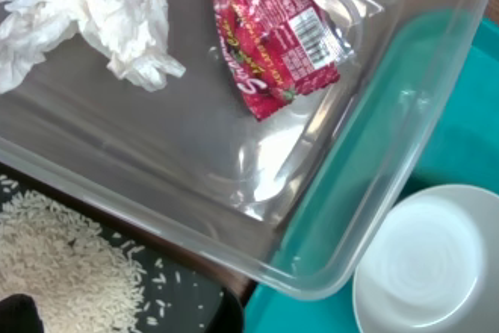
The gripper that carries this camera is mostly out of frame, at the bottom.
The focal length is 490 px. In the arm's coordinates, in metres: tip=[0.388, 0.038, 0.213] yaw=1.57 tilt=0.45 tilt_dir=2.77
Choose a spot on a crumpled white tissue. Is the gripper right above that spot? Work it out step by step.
Crumpled white tissue: at (73, 5)
Spot straight below the gripper: (216, 189)
Error right in the image ~ -0.073 m
Error up in the image ~ 0.099 m
Image right, in the arm's axes = (cos(yaw), sin(yaw)) = (cos(1.57), sin(1.57)) = (0.001, 1.000)
Image up, in the arm's axes = (-sin(yaw), cos(yaw)) = (-1.000, 0.001)
Move = error right * image right + error up * image up = -0.073 * (0.001, 1.000) + 0.099 * (-1.000, 0.001) = (-0.099, -0.073) m
New position = tip + move = (0.388, 0.038) + (-0.099, -0.073) = (0.289, -0.035) m
Distance to move = sqrt((-0.099)**2 + (-0.073)**2) = 0.123 m
Lined up (within 0.02 m)? 0.123 >= 0.02, so no
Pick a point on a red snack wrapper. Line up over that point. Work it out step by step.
Red snack wrapper: at (257, 20)
Spot straight below the gripper: (216, 189)
Error right in the image ~ 0.021 m
Error up in the image ~ 0.100 m
Image right, in the arm's axes = (cos(yaw), sin(yaw)) = (cos(1.57), sin(1.57)) = (0.001, 1.000)
Image up, in the arm's axes = (-sin(yaw), cos(yaw)) = (-1.000, 0.001)
Move = error right * image right + error up * image up = 0.021 * (0.001, 1.000) + 0.100 * (-1.000, 0.001) = (-0.100, 0.021) m
New position = tip + move = (0.388, 0.038) + (-0.100, 0.021) = (0.288, 0.059) m
Distance to move = sqrt((-0.100)**2 + 0.021**2) = 0.102 m
Already lined up (within 0.02 m)? 0.102 >= 0.02, so no
